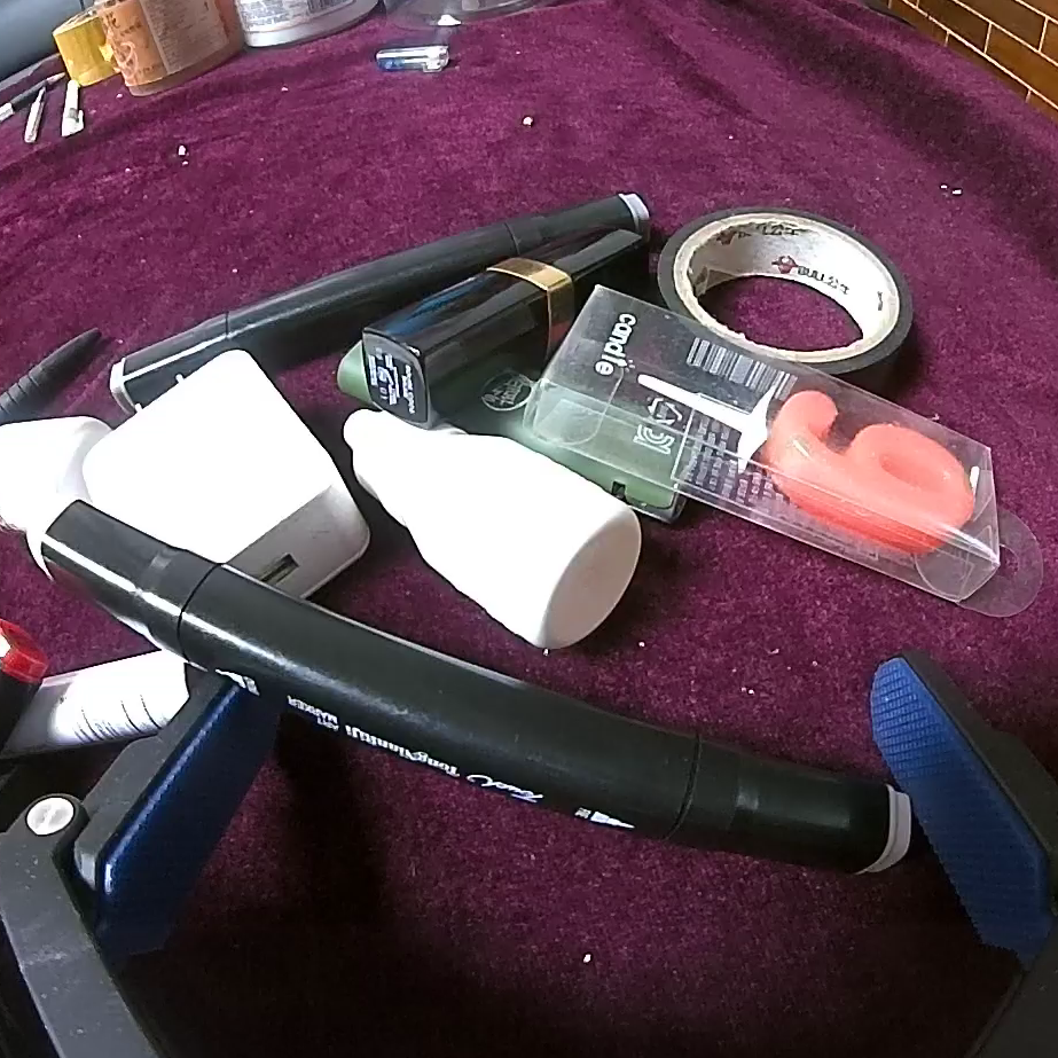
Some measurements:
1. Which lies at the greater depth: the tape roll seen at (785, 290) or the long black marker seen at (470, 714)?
The tape roll
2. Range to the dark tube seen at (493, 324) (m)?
0.130 metres
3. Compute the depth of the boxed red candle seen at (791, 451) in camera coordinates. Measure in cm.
12.1 centimetres
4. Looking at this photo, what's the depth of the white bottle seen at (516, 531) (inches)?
4.2 inches
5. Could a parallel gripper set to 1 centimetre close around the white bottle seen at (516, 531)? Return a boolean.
False
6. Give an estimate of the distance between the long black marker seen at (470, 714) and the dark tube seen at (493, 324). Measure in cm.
7.2 centimetres
